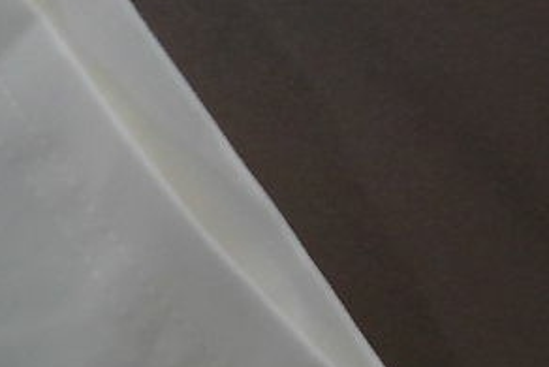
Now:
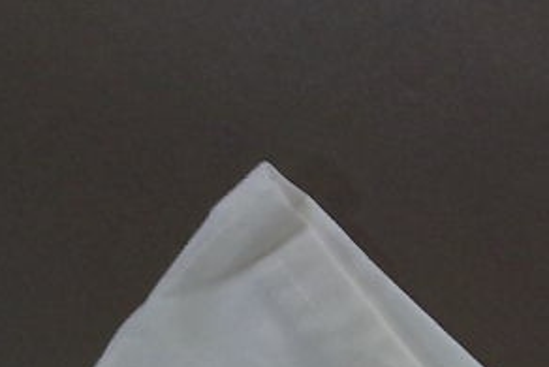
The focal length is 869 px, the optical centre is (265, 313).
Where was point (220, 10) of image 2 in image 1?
out of view
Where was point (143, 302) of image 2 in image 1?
out of view
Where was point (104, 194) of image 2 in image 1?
out of view
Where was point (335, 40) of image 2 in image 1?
out of view
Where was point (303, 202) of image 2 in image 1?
out of view
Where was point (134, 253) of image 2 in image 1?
out of view
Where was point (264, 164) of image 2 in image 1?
out of view
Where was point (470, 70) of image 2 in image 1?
out of view
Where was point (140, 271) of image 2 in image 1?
out of view
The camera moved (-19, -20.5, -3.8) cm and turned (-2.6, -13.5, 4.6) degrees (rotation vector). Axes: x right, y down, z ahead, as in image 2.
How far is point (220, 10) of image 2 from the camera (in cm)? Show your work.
In image 1: out of view, so can't triangulate
Depth by eye ≈ 24.8 cm
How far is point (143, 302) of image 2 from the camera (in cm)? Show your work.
In image 1: out of view, so can't triangulate
Depth by eye ≈ 25.3 cm
